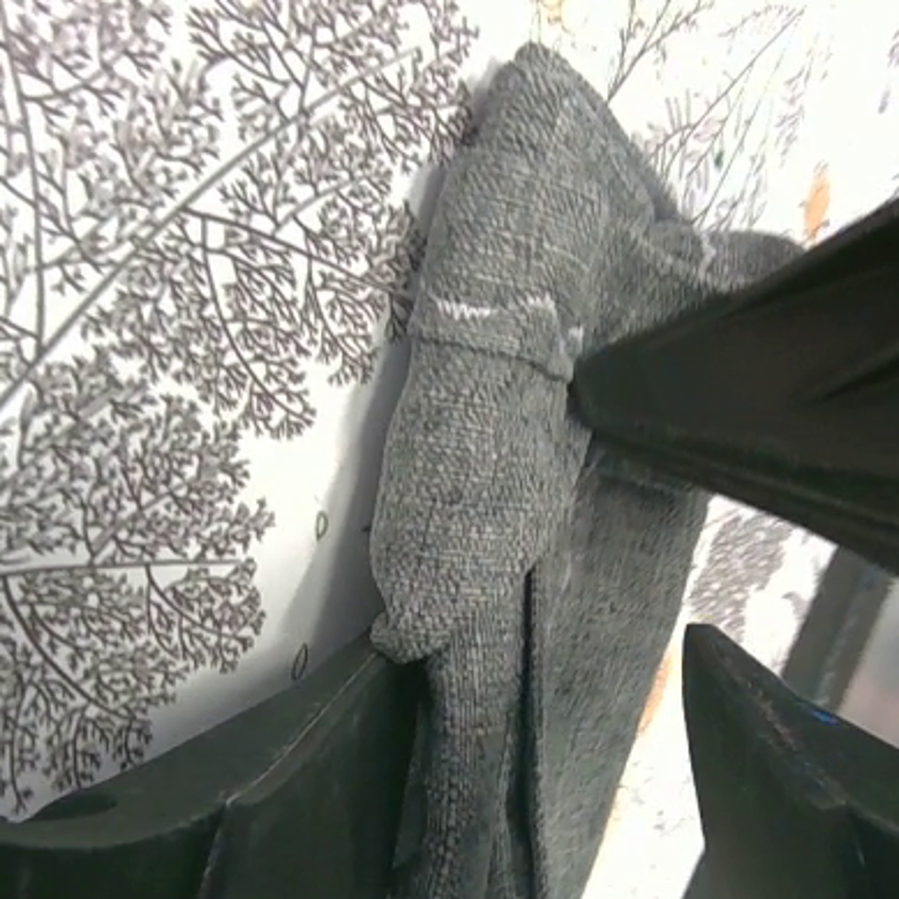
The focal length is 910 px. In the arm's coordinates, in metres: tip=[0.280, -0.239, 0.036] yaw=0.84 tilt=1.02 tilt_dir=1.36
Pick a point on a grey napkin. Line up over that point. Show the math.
Grey napkin: at (528, 555)
Going straight down, the gripper lands at: (544, 640)
Offset right in the image ≈ -0.003 m
Offset up in the image ≈ 0.016 m
Image right, in the arm's axes = (cos(yaw), sin(yaw)) = (cos(0.84), sin(0.84)) = (0.667, 0.745)
Image up, in the arm's axes = (-sin(yaw), cos(yaw)) = (-0.745, 0.667)
Move = offset right · image right + offset up · image up = -0.003 · (0.667, 0.745) + 0.016 · (-0.745, 0.667) = (-0.014, 0.008) m
Goal = tip + move = (0.280, -0.239) + (-0.014, 0.008) = (0.266, -0.231) m
Distance to move = √((-0.014)² + 0.008²) = 0.016 m
Lined up before the move (within 0.02 m)? 0.016 < 0.02, so yes
